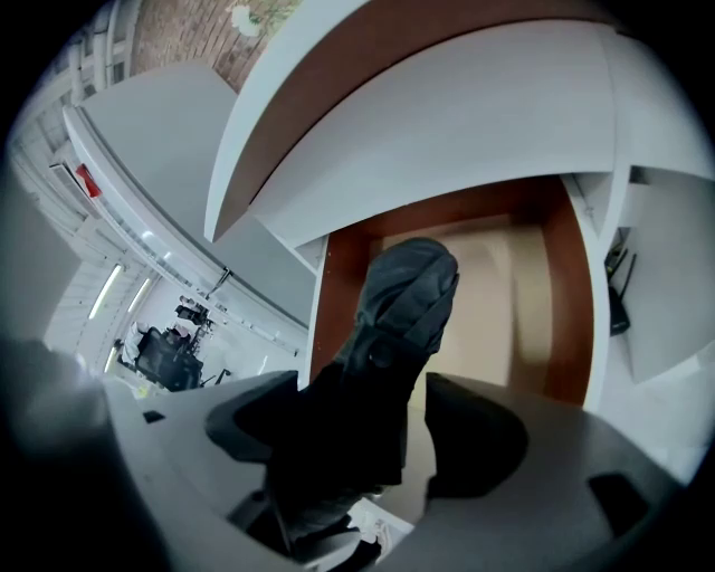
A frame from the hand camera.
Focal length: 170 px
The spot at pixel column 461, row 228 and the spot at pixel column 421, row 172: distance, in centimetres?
roughly 16.4 cm
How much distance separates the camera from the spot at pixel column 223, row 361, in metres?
About 1.875 m.
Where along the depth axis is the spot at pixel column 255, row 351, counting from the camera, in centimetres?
Depth: 146.7 cm.
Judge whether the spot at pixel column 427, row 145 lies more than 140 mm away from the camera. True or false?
false
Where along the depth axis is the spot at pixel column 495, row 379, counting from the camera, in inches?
Roughly 5.8 in.
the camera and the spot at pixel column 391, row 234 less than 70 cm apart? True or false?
true
